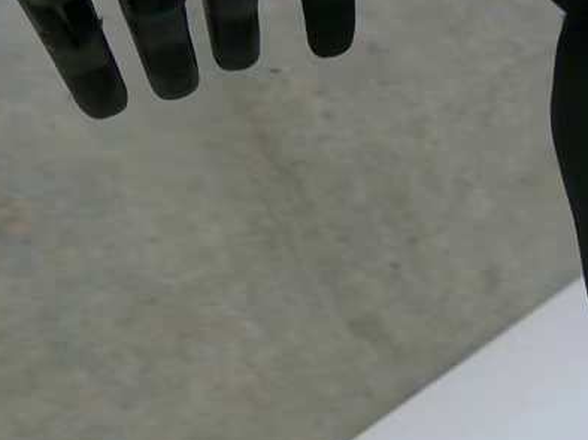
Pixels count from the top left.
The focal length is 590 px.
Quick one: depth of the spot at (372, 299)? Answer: 70.4 centimeters or so.
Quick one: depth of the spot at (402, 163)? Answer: 72.6 centimeters or so.
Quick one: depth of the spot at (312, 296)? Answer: 68.6 centimeters or so.
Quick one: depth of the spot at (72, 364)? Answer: 61.6 centimeters or so.
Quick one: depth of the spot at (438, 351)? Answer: 72.2 centimeters or so.
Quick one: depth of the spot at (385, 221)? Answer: 71.5 centimeters or so.
